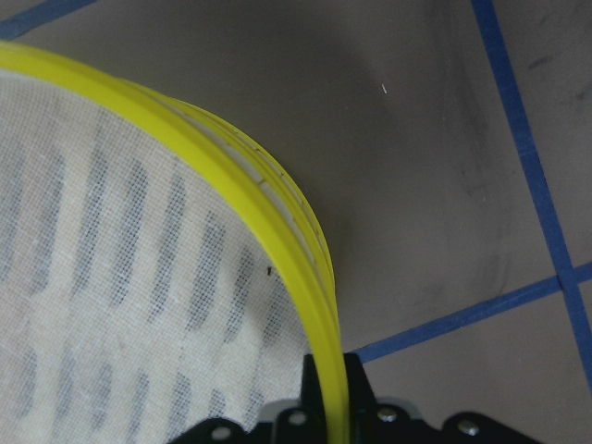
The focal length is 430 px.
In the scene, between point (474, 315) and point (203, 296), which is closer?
point (203, 296)

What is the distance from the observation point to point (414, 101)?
227 mm

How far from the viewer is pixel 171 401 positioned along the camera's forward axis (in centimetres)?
15.2

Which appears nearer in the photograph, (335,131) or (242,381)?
(242,381)

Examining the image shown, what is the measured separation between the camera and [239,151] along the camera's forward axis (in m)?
0.140

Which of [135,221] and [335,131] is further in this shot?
[335,131]

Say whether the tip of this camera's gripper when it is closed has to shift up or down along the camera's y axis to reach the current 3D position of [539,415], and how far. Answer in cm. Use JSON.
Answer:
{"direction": "down", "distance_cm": 5.9}

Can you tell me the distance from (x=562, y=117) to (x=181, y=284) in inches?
8.41

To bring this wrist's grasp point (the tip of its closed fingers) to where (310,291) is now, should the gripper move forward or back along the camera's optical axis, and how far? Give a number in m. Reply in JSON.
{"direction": "back", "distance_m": 0.046}

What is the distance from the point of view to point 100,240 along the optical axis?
14.3 centimetres

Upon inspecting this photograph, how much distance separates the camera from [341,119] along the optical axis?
9.01 inches

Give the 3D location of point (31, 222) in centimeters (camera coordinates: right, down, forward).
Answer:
(-9.0, 0.1, 14.2)

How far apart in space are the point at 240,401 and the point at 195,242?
0.059 metres

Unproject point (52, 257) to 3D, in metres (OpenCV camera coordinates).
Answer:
(-0.085, 0.013, 0.145)

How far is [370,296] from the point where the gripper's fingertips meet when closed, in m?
0.091

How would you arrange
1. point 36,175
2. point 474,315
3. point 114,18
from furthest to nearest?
point 474,315 → point 114,18 → point 36,175

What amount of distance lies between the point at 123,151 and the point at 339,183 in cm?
12.5

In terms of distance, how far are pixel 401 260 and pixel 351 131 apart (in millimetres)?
77

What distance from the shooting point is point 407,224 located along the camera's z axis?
238mm

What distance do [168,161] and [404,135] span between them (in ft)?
0.453

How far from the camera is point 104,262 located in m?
0.144

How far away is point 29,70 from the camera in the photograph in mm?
103

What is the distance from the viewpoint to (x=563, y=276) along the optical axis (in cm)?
24.3

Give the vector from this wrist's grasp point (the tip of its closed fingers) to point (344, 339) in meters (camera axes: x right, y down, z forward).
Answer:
(0.014, 0.010, 0.089)

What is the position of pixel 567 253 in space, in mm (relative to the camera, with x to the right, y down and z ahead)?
(150, 20, 241)

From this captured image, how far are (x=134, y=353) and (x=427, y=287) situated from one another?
0.161 metres

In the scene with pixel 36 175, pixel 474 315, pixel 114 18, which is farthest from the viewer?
pixel 474 315
